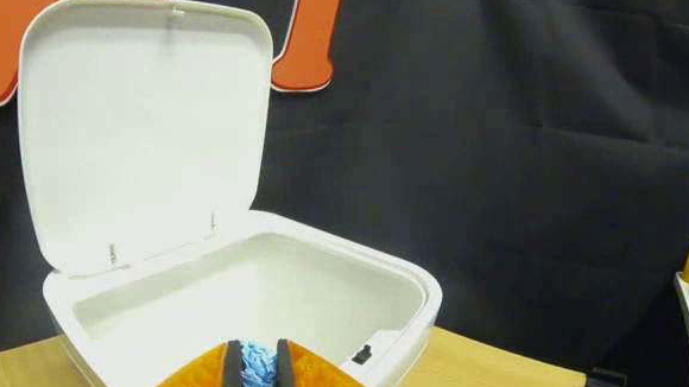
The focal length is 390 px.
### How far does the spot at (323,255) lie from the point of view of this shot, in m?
0.280 m

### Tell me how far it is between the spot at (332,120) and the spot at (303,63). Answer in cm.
13.8 cm

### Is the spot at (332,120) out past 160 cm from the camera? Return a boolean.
false

